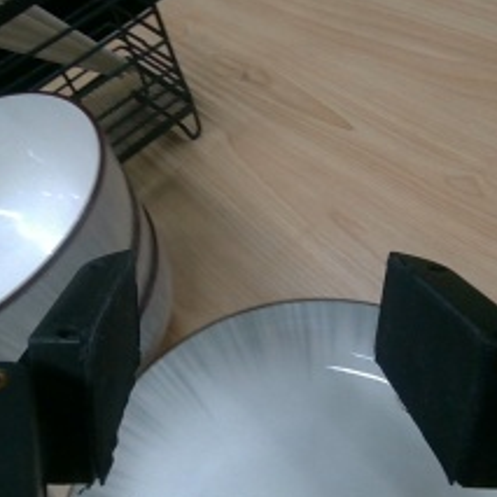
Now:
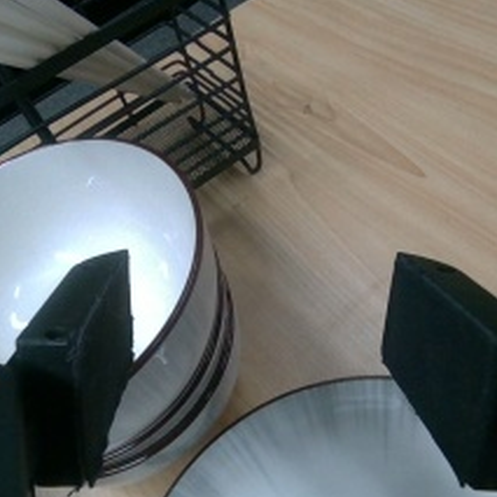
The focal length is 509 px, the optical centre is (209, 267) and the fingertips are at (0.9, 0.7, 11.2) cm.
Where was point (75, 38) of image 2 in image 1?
out of view
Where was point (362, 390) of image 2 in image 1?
[283, 314]
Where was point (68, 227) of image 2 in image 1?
[2, 184]
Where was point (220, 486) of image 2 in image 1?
[157, 414]
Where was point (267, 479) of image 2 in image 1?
[201, 405]
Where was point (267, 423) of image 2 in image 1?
[196, 350]
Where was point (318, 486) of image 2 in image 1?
[250, 407]
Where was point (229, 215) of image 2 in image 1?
[172, 179]
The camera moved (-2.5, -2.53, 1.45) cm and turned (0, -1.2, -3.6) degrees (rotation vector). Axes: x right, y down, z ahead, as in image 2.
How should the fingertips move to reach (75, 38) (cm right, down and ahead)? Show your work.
Same point in image 1: out of view, so can't triangulate
Estimated depth ≈ 19.8 cm
Right of the camera = (x − centre x) × depth ÷ focal length = (75 − 209) × 19.8 ÷ 509 = -5.2 cm
Down from the camera = (y − centre y) × depth ÷ focal length = (38 − 267) × 19.8 ÷ 509 = -8.9 cm
From the fingertips = (right, down, depth) − fingertips = (-5.2, -8.9, 19.8) − (0.9, 0.7, 11.2) = (-6.1, -9.6, 8.6) cm
Between the fingers? no
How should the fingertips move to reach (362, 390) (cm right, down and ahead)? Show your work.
Same point in image 1: (283, 314)
Lens distortion: small
With the camera's turn undone = (283, 314) rotated by (0, 1.2, 3.6) degrees = (291, 319)
Parallax in x = 291 − 362 = -71 px
Pixels from centre = 291 − 209 = 82 px
Depth = (focal length × move right − pixels from centre × move ahead) ÷ parallax = (509 × (-2.5) − 82 × 1.45) ÷ (-71) = (-1272.5 − 118.9) ÷ (-71) = -1391.4 ÷ (-71) = 19.6 cm
Right of the camera = (x − centre x) × depth ÷ focal length = (362 − 209) × 19.6 ÷ 509 = 5.9 cm
Down from the camera = (y − centre y) × depth ÷ focal length = (390 − 267) × 19.6 ÷ 509 = 4.7 cm
From the fingertips = (right, down, depth) − fingertips = (5.9, 4.7, 19.6) − (0.9, 0.7, 11.2) = (5.0, 4.0, 8.4) cm
Between the fingers? no
